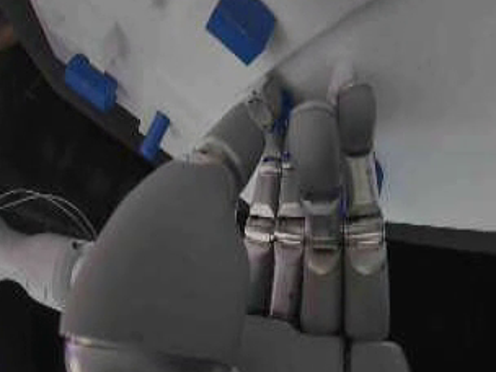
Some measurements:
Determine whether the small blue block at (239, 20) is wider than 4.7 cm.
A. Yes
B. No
B.
